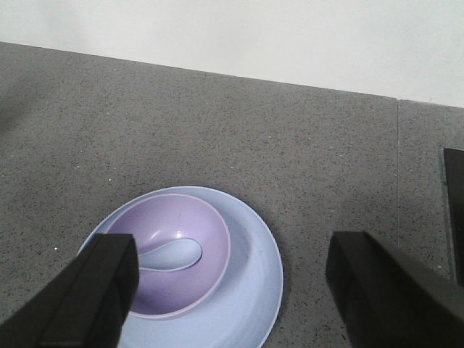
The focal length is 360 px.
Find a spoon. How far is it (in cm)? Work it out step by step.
Position in the image: (179, 254)
Endpoints: (165, 243), (174, 270)
Span in the image = sqrt((174 - 165)^2 + (270 - 243)^2) = 28 px
True span ≈ 3.1 cm
Depth = focal length * true span / span in the image = 360 * 3.1 / 28 = 39.9 cm
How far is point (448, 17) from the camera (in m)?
0.483
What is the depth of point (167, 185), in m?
0.486
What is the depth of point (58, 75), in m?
0.678
